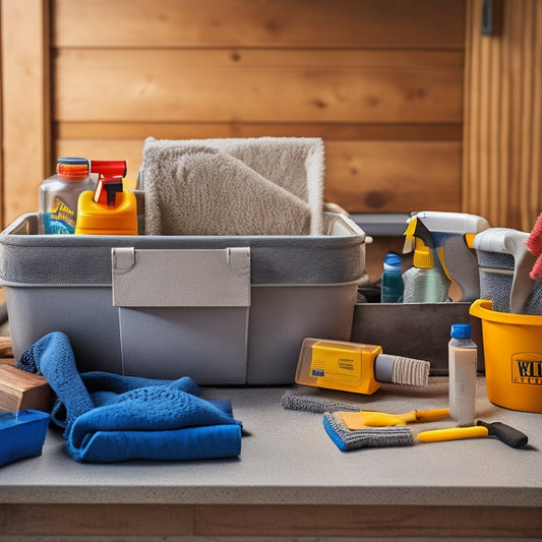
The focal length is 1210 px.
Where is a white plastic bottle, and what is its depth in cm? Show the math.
Location: (462, 375)
Opposite edges: (461, 323), (463, 426)
Size in the image = sqrt((463 - 461)**2 + (426 - 323)**2) = 103 px
Real size ~ 11.4 cm
Depth = focal length * real size / size in the image = 1210 * 11.4 / 103 = 133.9 cm
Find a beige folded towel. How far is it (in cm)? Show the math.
Location: (234, 186)
Opposite edges: (138, 186), (321, 186)
Size in the image = 321 - 138 = 183 px
Real size ~ 24.2 cm
Depth = focal length * real size / size in the image = 1210 * 24.2 / 183 = 160.0 cm
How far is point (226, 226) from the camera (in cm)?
160.2
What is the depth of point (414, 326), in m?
1.494
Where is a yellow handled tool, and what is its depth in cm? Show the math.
Location: (389, 418)
Opposite edges: (343, 421), (448, 414)
Size in the image = sqrt((448 - 343)**2 + (421 - 414)**2) = 105 px
Real size ~ 11.5 cm
Depth = focal length * real size / size in the image = 1210 * 11.5 / 105 = 132.5 cm
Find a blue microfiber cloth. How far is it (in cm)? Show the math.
Location: (130, 411)
Opposite edges: (18, 366), (240, 447)
Size in the image = sqrt((240 - 18)**2 + (447 - 366)**2) = 236 px
Real size ~ 24.0 cm
Depth = focal length * real size / size in the image = 1210 * 24.0 / 236 = 123.1 cm
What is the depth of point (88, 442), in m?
1.209
